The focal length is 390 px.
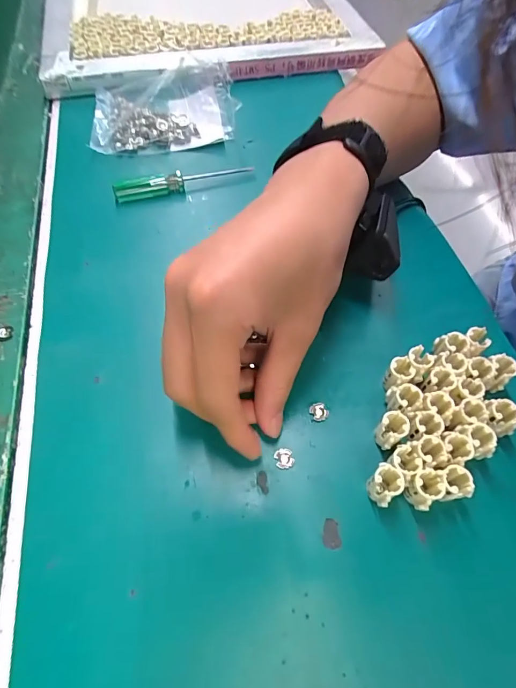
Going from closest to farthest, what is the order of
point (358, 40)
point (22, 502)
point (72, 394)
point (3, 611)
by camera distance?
point (3, 611), point (22, 502), point (72, 394), point (358, 40)

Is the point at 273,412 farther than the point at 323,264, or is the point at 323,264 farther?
the point at 273,412

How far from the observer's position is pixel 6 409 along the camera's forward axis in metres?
0.23

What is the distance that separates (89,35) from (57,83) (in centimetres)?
8.0

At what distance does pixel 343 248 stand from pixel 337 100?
166mm

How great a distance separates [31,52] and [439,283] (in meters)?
0.49

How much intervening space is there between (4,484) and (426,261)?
0.32m

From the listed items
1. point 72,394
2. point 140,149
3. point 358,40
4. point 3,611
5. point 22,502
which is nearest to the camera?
point 3,611

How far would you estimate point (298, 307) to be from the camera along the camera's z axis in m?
0.19

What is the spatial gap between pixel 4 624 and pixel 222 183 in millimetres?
325

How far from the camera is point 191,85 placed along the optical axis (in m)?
0.37

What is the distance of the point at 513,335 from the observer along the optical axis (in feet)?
1.38

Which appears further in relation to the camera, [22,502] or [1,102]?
[1,102]

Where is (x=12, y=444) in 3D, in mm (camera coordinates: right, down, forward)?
(-138, 57, 220)

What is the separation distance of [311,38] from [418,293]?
0.33 metres

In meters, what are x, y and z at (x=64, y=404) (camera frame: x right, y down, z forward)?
(-0.116, 0.036, 0.234)

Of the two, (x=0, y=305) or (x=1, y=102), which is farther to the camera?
(x=1, y=102)

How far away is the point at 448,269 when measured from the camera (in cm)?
31.0

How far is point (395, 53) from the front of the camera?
11.81 inches

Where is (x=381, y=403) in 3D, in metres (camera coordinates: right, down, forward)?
(0.075, 0.036, 0.238)

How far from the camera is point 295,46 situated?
41.8 centimetres

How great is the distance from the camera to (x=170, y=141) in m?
0.36

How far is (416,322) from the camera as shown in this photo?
27.5 centimetres
